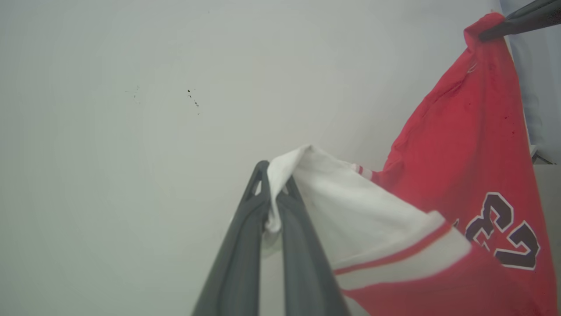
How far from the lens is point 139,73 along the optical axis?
1.226 ft

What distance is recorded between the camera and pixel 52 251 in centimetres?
35.0
